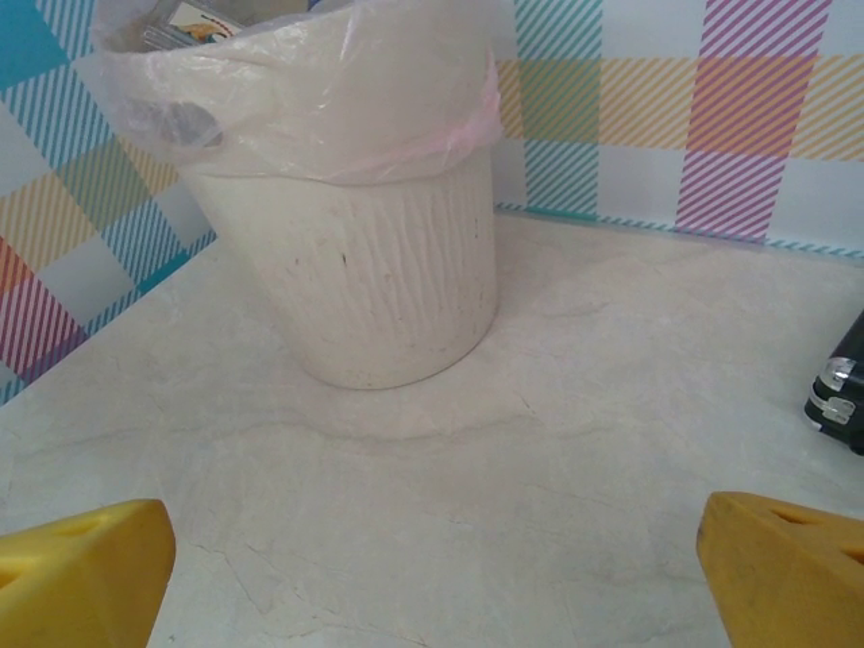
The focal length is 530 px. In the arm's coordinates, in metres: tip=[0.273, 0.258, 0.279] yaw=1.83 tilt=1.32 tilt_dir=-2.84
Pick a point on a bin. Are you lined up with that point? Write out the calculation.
Bin: pixel (328, 135)
Spot straight below the gripper: below the picture
Gap right in the picture ≈ -0.057 m
Gap up in the picture ≈ 0.240 m
Picture right, in the arm's axes = (cos(yaw), sin(yaw)) = (cos(1.83), sin(1.83)) = (-0.256, 0.967)
Picture up, in the arm's axes = (-sin(yaw), cos(yaw)) = (-0.967, -0.256)
Move = gap right × picture right + gap up × picture up = -0.057 × (-0.256, 0.967) + 0.240 × (-0.967, -0.256) = (-0.217, -0.117) m
Target = tip + move = (0.273, 0.258) + (-0.217, -0.117) = (0.056, 0.141) m
Distance to move = √((-0.217)² + (-0.117)²) = 0.247 m
Lined up (within 0.02 m)? 0.247 ≥ 0.02, so no
